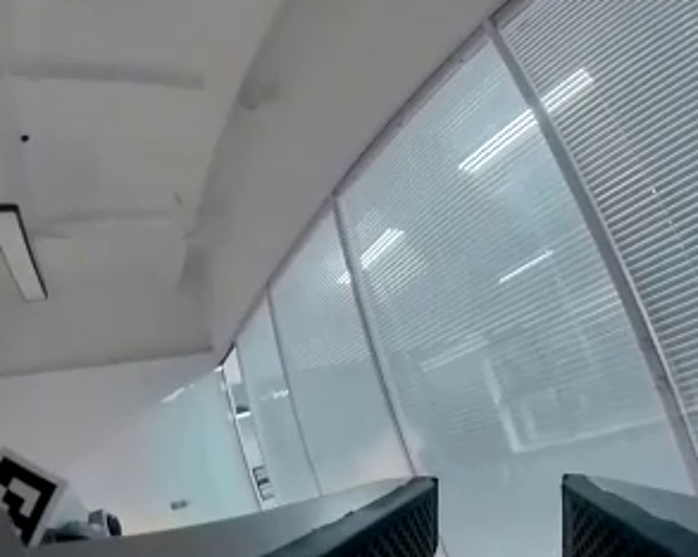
Question: Tell me the distance from the viewpoint to point <368, 198>. (Unit: cm) Round it. Number only.
Answer: 167

Question: Tell me the distance from the viewpoint to point <470, 467>. (Unit: cm) Round it. Number only.
Answer: 116

Question: Tell me the distance from the viewpoint to point <339, 346>. (Unit: cm) Round it. Number only.
Answer: 189

Question: Tell me the distance from the viewpoint to point <625, 451>. (Unit: cm) Round it. Number only.
Answer: 68

